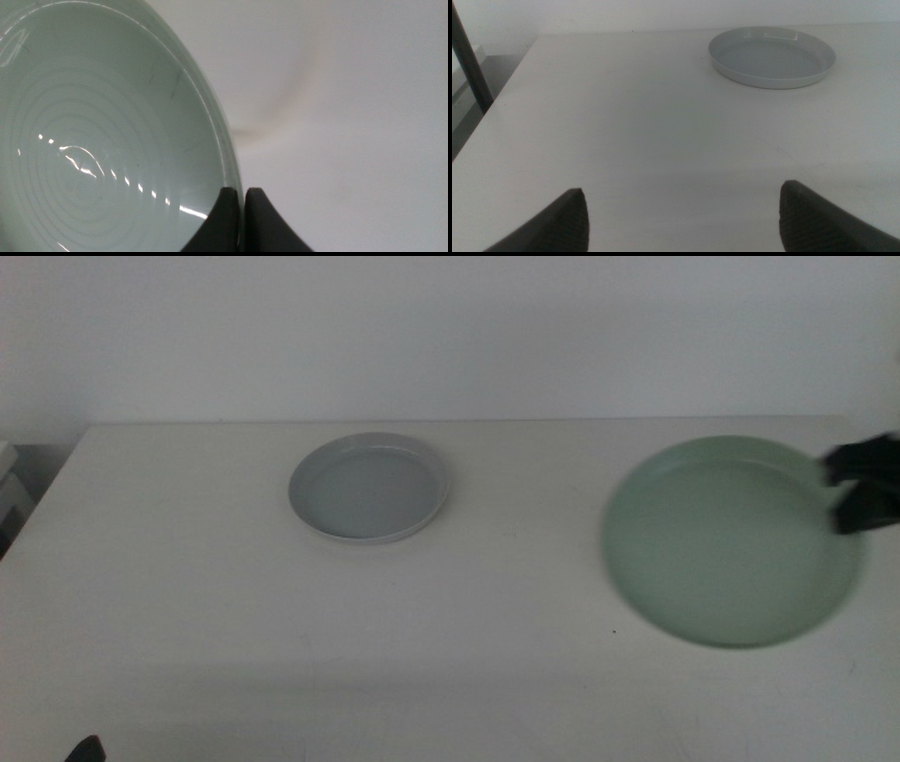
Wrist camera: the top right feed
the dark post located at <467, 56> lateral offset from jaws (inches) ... left: 9.7
